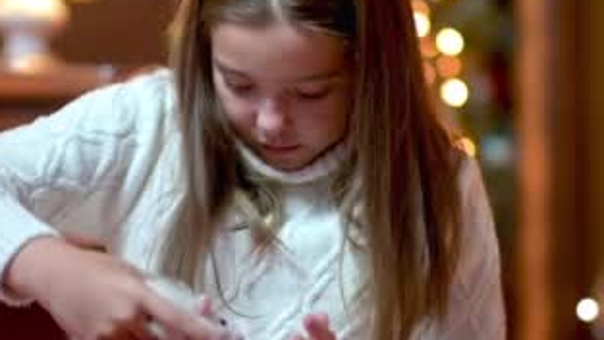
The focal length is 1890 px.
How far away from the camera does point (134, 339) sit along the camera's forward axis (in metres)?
1.42

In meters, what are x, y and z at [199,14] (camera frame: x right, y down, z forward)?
(-0.09, -0.14, 1.67)

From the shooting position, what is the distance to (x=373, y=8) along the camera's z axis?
162cm

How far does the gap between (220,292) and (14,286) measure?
0.29 metres

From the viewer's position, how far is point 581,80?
14.2 feet

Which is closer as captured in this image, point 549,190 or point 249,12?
point 249,12

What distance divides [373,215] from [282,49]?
0.21 m

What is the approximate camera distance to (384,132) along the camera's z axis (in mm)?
1661

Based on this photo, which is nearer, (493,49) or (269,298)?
(269,298)

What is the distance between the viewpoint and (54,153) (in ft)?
5.69

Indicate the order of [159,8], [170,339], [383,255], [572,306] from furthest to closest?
[572,306] → [159,8] → [383,255] → [170,339]

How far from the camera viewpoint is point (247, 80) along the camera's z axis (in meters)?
1.59

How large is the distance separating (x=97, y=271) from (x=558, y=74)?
9.87ft

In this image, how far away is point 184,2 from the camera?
5.54 feet

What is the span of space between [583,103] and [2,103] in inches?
83.4

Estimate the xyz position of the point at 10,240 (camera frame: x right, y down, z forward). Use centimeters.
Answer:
(-24, 6, 153)

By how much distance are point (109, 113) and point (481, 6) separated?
298 centimetres

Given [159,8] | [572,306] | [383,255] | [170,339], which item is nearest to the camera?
[170,339]

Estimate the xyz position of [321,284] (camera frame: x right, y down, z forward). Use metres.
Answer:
(0.02, 0.11, 1.76)

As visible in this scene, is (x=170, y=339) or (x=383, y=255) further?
(x=383, y=255)

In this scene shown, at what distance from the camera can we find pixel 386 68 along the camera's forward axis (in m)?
1.63

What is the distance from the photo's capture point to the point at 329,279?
1766mm

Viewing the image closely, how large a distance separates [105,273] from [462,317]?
16.4 inches
